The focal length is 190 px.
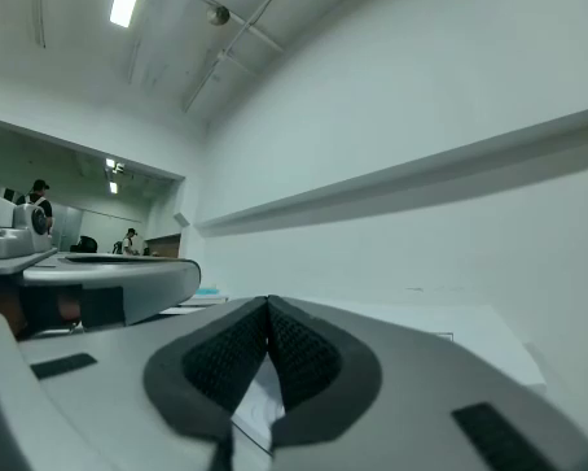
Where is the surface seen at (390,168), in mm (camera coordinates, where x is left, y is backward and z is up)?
(-387, -716, 254)

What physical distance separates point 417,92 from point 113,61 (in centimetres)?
316.1

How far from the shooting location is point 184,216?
6.873 feet

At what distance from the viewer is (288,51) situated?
1267mm

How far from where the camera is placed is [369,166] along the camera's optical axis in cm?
77.1

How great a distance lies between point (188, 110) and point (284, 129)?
6.153 feet

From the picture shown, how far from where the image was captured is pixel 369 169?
770 millimetres

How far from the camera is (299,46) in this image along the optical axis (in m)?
1.17

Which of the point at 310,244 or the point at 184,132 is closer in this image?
the point at 310,244

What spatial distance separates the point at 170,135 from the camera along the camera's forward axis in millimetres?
1982

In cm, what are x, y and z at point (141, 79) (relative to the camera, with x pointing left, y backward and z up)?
(189.4, -154.2, 191.8)

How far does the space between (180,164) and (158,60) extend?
1.29 metres

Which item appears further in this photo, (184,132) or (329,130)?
(184,132)

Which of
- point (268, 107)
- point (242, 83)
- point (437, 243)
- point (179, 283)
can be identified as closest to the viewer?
point (179, 283)

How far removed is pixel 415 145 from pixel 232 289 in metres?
1.60

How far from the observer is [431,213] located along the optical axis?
28.23 inches

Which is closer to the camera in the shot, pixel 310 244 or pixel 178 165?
pixel 310 244

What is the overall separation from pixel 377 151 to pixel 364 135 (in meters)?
0.11

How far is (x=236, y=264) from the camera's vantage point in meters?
1.63

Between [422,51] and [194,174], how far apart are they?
2.46m

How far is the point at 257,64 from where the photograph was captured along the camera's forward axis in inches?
57.99

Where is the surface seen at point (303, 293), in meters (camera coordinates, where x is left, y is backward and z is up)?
(-0.058, -1.117, -0.331)

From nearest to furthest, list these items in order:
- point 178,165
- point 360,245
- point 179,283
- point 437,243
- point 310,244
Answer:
point 179,283
point 437,243
point 360,245
point 310,244
point 178,165
